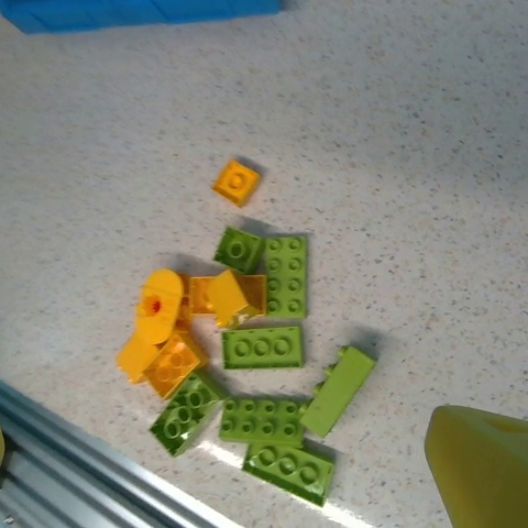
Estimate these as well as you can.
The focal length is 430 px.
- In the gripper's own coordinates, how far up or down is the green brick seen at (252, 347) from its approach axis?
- Down: 0.132 metres.
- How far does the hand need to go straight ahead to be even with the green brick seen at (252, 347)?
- About 0.207 metres.
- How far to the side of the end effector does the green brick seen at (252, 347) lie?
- Right: 0.034 metres.
